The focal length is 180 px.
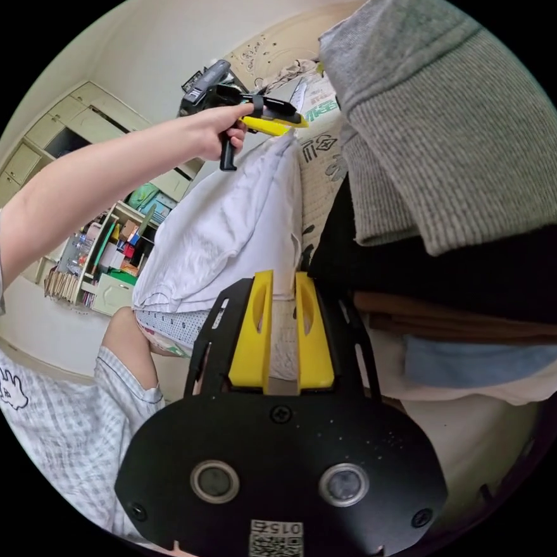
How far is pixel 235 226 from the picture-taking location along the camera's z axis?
0.245 metres

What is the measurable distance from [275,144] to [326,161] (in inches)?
4.50

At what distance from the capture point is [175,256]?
338 millimetres

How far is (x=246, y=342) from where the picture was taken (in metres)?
0.073

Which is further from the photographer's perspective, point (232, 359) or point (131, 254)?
point (131, 254)

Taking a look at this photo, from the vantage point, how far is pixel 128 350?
0.371 meters

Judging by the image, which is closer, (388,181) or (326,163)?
(388,181)

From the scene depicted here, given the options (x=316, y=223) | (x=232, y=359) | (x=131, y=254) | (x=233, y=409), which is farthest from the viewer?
(x=131, y=254)

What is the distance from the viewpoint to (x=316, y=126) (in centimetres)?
26.6

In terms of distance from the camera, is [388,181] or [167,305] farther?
[167,305]

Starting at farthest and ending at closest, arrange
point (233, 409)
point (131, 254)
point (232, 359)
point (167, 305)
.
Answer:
point (131, 254) > point (167, 305) > point (232, 359) > point (233, 409)

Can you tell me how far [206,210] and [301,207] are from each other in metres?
0.212

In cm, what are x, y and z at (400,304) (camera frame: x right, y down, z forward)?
(6.8, 1.5, 8.5)

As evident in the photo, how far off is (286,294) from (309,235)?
0.227 ft

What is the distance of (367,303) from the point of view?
10.3 cm

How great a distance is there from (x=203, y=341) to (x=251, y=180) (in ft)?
0.887

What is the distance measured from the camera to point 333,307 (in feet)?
0.285

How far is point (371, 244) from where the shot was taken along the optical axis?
0.084m

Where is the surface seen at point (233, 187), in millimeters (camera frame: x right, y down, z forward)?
(-83, -166, 293)

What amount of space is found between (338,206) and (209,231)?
0.221 meters

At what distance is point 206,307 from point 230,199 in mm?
184

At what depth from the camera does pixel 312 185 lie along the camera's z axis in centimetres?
21.4

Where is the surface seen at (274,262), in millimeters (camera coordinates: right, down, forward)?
(-5, -17, 189)
